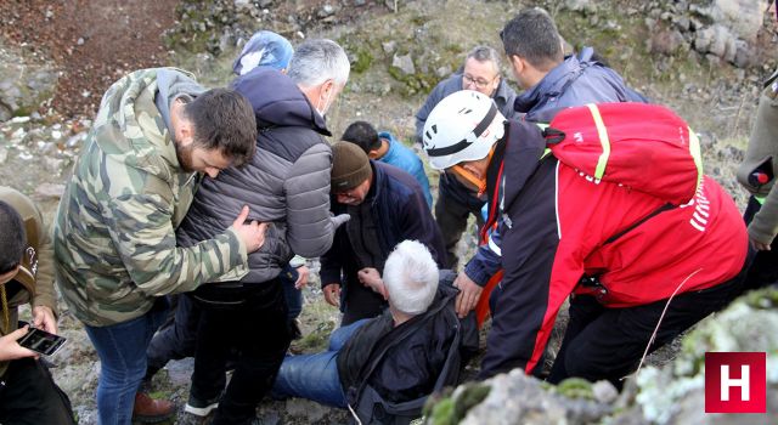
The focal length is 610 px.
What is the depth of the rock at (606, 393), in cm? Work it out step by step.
Endpoints: (592, 392), (617, 392)
Real span ≈ 5.5 cm
Apparent span = 617 - 592 = 25 px
Depth = focal length · real span / apparent span = 610 · 5.5 / 25 = 134.2 cm
